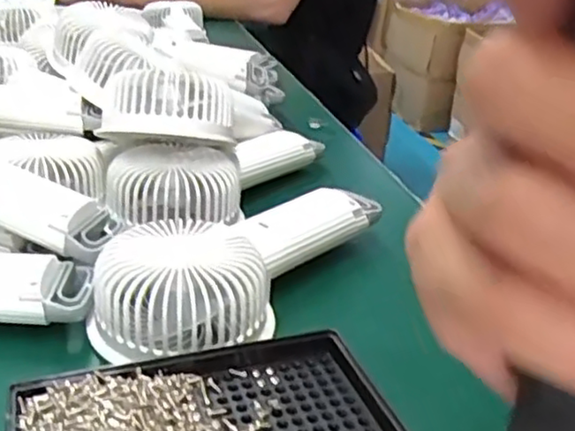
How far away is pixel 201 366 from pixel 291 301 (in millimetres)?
84

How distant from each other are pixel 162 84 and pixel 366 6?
89.6 centimetres

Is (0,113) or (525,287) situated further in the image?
(0,113)

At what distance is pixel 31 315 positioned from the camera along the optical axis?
29.7cm

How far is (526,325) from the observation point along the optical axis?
13.6cm

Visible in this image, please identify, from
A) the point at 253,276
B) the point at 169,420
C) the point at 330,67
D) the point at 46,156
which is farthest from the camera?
the point at 330,67

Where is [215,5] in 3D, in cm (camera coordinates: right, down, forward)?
(-10.2, -29.9, 93.8)

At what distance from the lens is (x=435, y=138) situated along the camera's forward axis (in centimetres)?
258.3

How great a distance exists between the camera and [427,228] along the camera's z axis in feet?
0.546

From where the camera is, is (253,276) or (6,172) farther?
(6,172)

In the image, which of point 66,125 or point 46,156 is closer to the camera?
point 46,156

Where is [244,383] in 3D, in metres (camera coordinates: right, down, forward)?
(-0.018, 0.068, 0.270)

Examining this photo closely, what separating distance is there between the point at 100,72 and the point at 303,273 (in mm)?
204

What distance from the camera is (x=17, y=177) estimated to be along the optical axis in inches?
13.68

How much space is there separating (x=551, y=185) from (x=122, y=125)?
295mm

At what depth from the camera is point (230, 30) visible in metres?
0.962

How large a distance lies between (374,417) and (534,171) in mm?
157

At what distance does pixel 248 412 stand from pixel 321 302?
10.4 cm

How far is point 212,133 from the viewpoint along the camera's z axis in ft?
1.281

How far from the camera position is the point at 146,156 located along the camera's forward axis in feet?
1.321

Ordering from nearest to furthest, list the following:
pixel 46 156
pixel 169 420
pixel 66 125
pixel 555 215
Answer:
1. pixel 555 215
2. pixel 169 420
3. pixel 46 156
4. pixel 66 125

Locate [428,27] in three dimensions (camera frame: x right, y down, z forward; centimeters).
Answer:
(52.4, -70.6, 258.1)

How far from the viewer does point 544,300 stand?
0.133 meters
